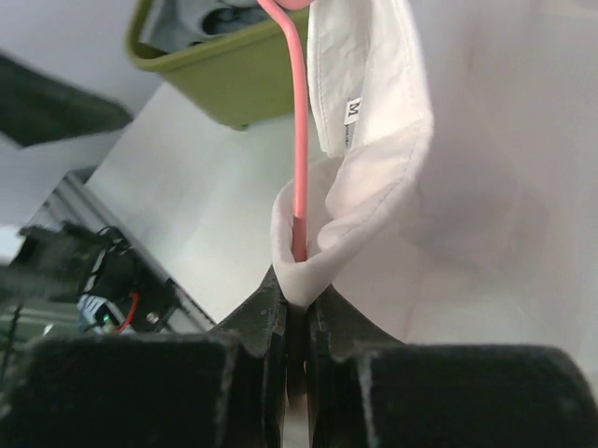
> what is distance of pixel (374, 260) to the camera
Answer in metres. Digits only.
0.352
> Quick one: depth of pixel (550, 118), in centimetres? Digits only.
35.9
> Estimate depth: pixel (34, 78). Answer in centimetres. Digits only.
16.8
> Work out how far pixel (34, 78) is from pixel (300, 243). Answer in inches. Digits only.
6.1
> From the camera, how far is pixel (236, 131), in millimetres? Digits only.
545
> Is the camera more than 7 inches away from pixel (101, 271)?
Yep.
